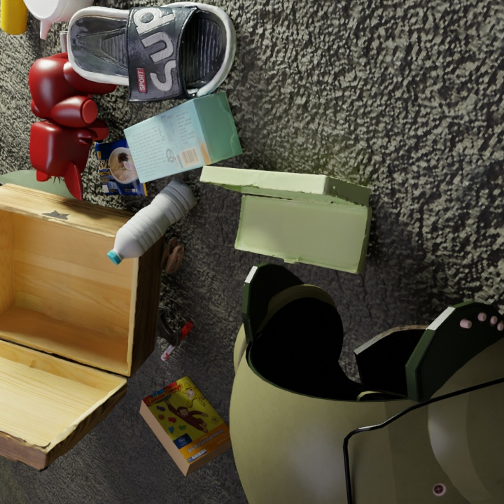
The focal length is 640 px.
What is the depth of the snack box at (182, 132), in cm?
78.4
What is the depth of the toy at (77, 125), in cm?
93.0
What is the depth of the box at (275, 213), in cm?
65.8
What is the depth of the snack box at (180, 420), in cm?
100.1
